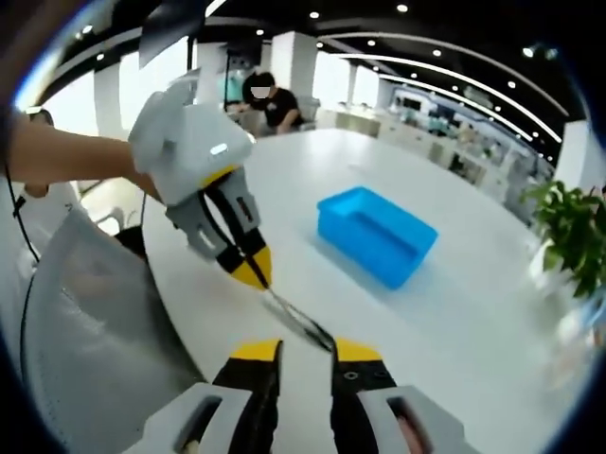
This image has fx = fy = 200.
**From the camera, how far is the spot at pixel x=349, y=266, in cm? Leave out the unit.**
28.5

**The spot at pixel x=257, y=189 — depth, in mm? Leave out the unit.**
434

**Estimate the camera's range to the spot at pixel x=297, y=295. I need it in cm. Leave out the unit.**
24.2

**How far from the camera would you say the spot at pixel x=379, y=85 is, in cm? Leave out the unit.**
392.5

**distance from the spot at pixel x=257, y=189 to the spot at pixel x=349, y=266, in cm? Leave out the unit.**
27.5

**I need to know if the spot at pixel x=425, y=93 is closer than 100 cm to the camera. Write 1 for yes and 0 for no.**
0

